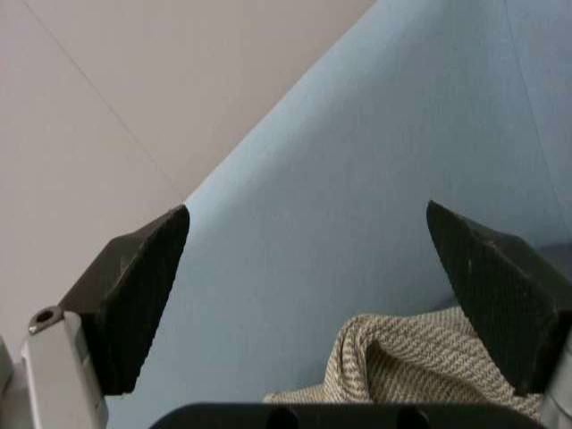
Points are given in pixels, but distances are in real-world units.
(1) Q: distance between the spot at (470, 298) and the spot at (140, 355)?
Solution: 10.5cm
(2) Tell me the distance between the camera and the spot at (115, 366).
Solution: 7.6cm
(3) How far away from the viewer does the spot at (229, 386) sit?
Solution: 60.0cm
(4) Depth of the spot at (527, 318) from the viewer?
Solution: 7.3cm
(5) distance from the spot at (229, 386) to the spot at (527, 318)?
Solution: 60.7cm
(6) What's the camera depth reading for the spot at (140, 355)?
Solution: 8.7cm
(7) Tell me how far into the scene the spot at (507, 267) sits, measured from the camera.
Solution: 7.9cm
